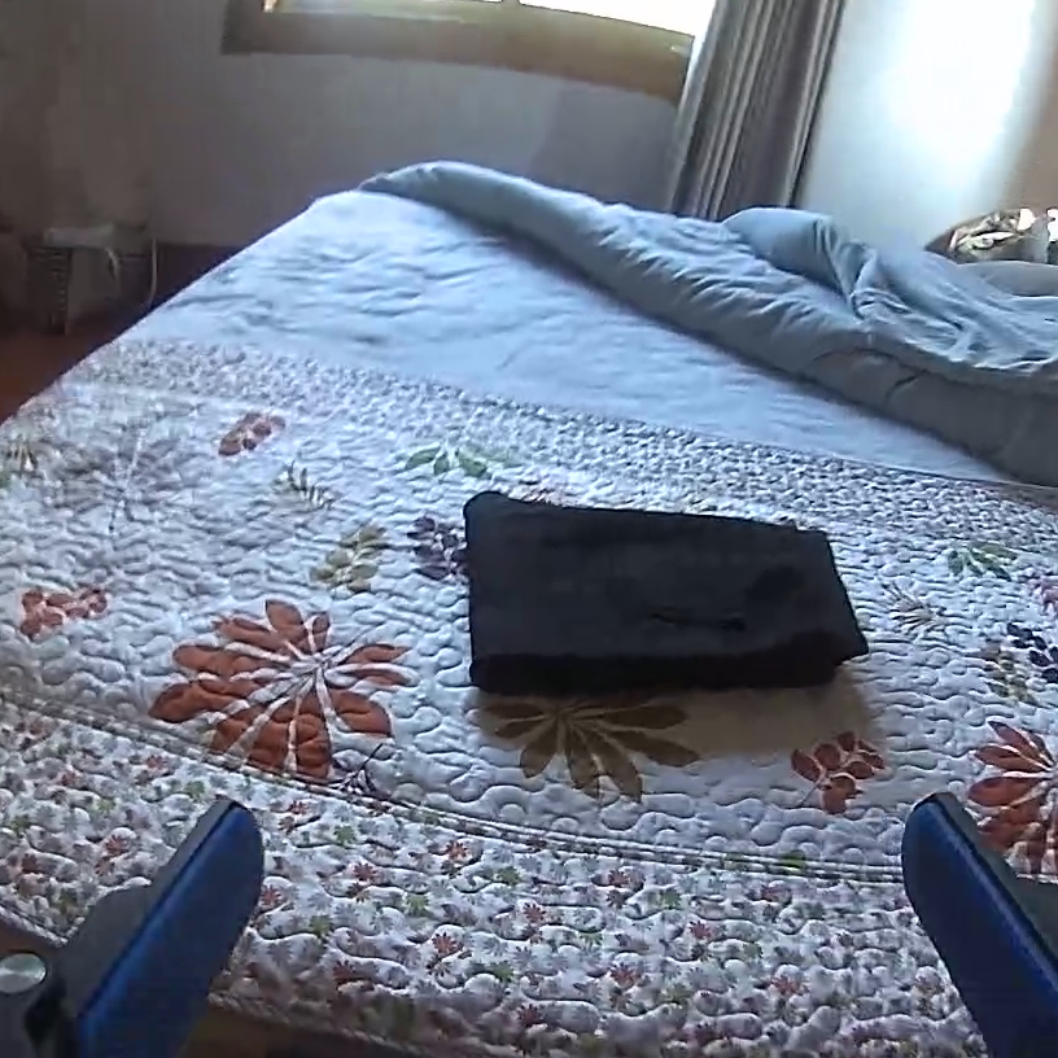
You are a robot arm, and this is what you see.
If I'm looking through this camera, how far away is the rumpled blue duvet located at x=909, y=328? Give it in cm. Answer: It's 117.7 centimetres away.
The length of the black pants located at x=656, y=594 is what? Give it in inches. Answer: 12.3 inches end to end.
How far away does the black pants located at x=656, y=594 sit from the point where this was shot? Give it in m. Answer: Roughly 0.635 metres from the viewpoint.
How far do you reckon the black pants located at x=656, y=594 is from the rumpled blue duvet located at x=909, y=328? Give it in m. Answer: I'd say 0.831 metres.
